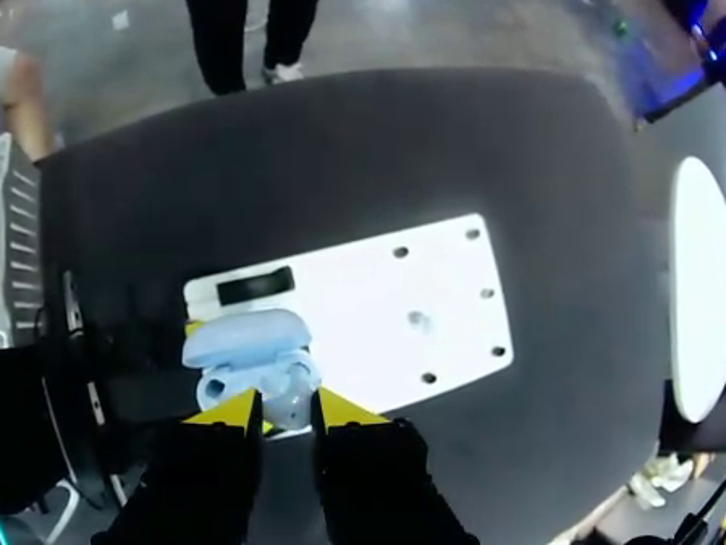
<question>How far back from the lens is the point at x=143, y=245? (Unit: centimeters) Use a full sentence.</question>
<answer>The point at x=143, y=245 sits 27 centimeters from the camera.</answer>
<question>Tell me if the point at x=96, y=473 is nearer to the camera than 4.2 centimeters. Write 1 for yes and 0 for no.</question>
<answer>0</answer>
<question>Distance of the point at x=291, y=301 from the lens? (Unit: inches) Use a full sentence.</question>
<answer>Seen from the camera, the point at x=291, y=301 lies at a depth of 11 inches.</answer>
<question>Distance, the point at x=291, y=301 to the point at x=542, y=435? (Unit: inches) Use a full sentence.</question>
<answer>From the point at x=291, y=301 to the point at x=542, y=435 it is 13 inches.</answer>
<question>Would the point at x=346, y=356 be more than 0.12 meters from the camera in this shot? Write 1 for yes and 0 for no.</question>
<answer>1</answer>
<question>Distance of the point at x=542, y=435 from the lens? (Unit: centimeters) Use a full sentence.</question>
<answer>The z-distance from the camera to the point at x=542, y=435 is 33 centimeters.</answer>
